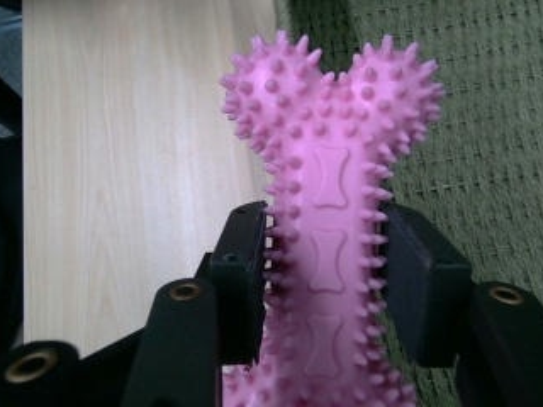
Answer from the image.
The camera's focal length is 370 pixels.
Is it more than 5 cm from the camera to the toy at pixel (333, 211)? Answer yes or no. yes
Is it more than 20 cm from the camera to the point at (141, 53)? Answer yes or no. yes
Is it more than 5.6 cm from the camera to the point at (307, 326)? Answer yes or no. yes
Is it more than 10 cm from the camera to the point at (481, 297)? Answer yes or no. no
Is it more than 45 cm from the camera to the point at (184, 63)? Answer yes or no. no
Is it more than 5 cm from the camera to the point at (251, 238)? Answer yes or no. yes
